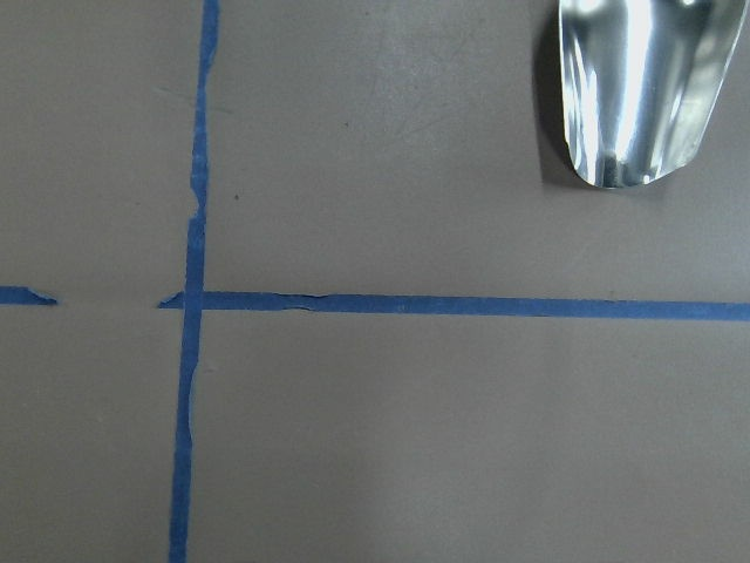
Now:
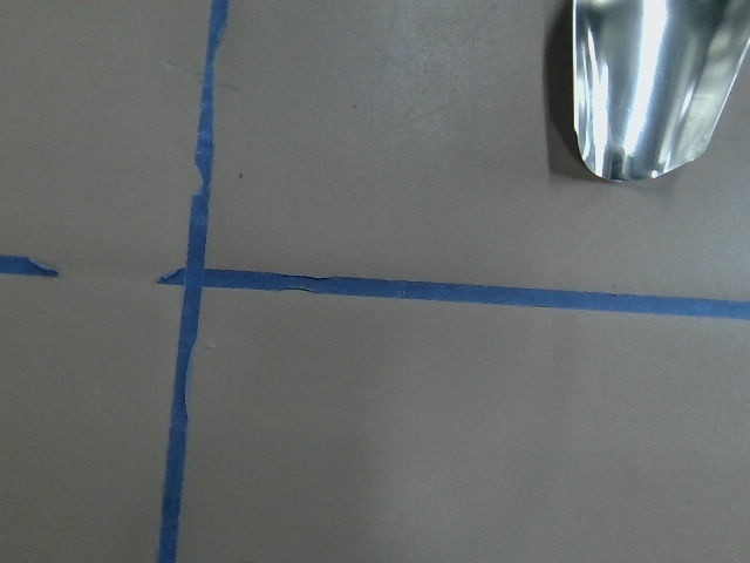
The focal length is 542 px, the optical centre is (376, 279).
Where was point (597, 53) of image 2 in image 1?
[584, 62]
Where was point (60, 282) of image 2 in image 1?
[59, 310]
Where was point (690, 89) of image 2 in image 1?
[678, 95]
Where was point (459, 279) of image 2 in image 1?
[458, 292]
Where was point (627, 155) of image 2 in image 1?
[619, 162]
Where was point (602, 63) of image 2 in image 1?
[590, 72]
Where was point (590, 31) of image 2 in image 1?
[576, 40]
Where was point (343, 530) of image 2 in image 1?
[352, 548]
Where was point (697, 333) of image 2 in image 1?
[696, 336]
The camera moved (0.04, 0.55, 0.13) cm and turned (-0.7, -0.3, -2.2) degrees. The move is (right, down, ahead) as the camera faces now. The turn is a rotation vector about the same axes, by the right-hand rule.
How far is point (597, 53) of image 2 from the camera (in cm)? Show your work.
Match in image 1: (584, 62)
Lens distortion: small
Corrected for the turn = (584, 62) rotated by (0.7, 0.3, 2.2) degrees = (597, 62)
Disparity in y = 62 - 53 = 9 px, too small to triangulate
Depth ≈ 29.8 cm
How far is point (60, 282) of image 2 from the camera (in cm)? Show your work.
Match in image 1: (59, 310)
Lens distortion: small
Corrected for the turn = (59, 310) rotated by (0.7, 0.3, 2.2) degrees = (62, 291)
Disparity in y = 291 - 282 = 9 px, too small to triangulate
Depth ≈ 29.7 cm
